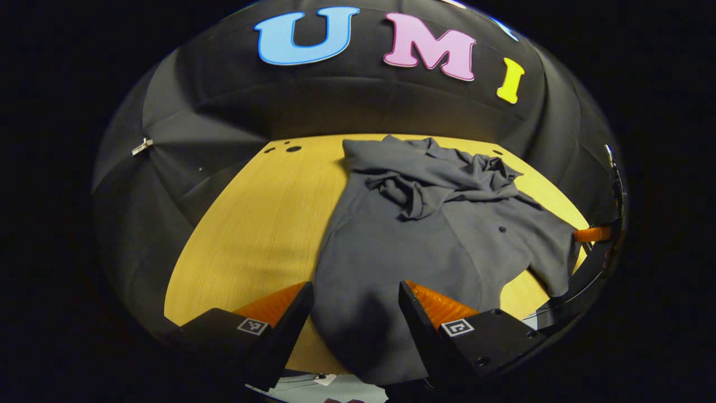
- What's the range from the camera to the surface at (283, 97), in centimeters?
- The camera is 45.6 centimeters from the surface at (283, 97).
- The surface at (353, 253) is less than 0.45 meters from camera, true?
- Yes.
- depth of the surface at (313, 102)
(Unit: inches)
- Its depth is about 19.7 inches.
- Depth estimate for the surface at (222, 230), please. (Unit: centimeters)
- Roughly 24.9 centimeters from the viewpoint.
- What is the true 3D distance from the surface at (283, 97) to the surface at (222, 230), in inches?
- Roughly 19.8 inches.
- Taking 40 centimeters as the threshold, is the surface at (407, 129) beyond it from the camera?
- Yes.
